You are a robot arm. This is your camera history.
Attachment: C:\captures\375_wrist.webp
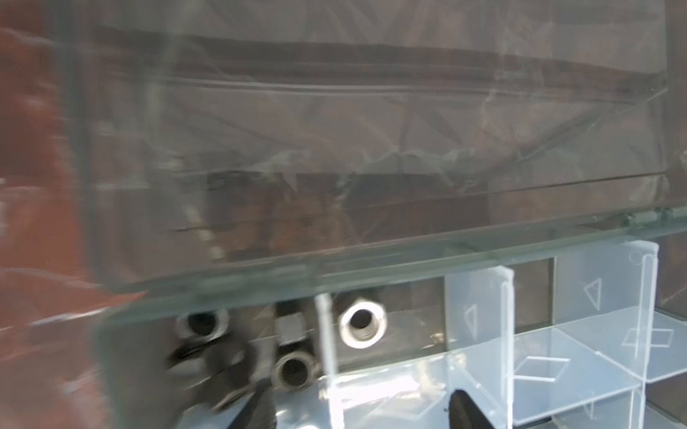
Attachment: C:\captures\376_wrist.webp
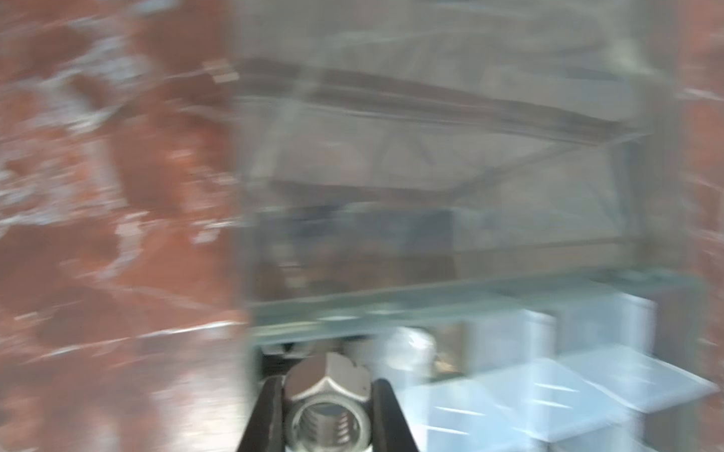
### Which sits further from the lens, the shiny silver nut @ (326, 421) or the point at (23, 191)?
point at (23, 191)

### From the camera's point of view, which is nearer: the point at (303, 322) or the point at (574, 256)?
point at (303, 322)

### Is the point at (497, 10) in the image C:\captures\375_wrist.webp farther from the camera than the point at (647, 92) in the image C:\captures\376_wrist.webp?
no

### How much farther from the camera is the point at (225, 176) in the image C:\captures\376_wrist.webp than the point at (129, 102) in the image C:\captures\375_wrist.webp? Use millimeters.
28

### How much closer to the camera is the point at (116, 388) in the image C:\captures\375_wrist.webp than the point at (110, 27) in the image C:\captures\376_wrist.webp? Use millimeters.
34

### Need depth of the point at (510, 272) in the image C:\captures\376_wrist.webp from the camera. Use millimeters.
244

